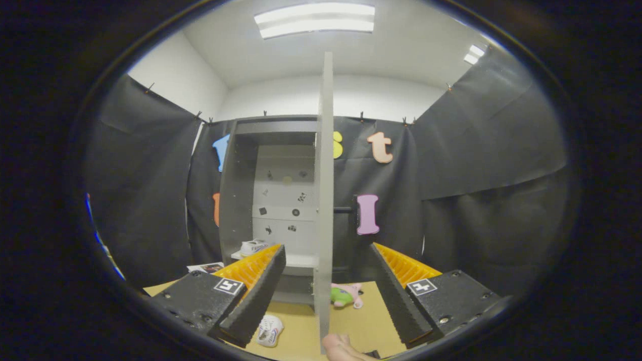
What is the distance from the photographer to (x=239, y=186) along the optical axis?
67.2 centimetres

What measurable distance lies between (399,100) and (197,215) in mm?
2220

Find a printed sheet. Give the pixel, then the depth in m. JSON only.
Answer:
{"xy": [206, 267], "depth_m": 0.634}

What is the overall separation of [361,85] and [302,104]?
701 millimetres

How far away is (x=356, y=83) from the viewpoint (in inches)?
58.81

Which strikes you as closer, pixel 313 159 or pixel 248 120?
pixel 248 120

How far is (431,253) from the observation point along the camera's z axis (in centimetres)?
88.6

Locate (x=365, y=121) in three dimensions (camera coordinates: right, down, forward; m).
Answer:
(0.361, -0.561, 1.250)

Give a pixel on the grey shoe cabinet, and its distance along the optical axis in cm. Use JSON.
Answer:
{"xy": [239, 191], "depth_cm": 67.1}

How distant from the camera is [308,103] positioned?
1497mm

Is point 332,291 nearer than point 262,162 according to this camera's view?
Yes

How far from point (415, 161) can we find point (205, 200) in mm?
1640

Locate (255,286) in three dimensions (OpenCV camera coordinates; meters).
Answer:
(-0.041, 0.074, 0.075)

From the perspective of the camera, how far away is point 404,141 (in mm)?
1189

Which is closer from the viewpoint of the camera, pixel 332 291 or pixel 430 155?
pixel 332 291

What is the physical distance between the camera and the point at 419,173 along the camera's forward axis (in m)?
1.12

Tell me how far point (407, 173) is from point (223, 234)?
122.7 centimetres

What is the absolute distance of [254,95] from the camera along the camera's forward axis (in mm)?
1574

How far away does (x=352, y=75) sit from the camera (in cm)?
153.5
